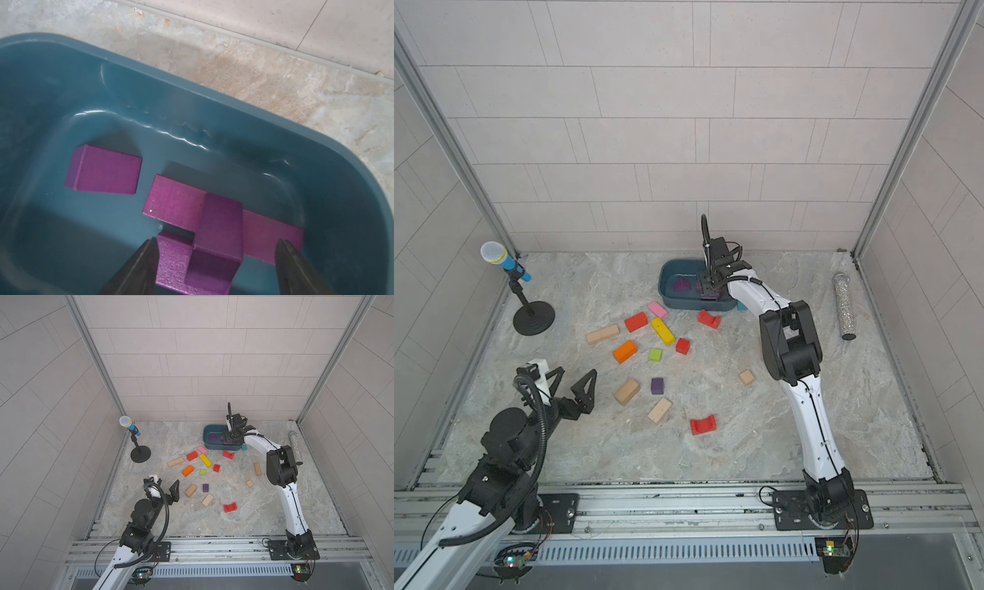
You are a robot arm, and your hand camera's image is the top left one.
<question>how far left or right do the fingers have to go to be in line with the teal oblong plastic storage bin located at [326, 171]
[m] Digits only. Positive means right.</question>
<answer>0.068</answer>
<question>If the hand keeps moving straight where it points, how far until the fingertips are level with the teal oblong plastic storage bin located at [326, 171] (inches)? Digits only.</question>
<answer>1.2</answer>
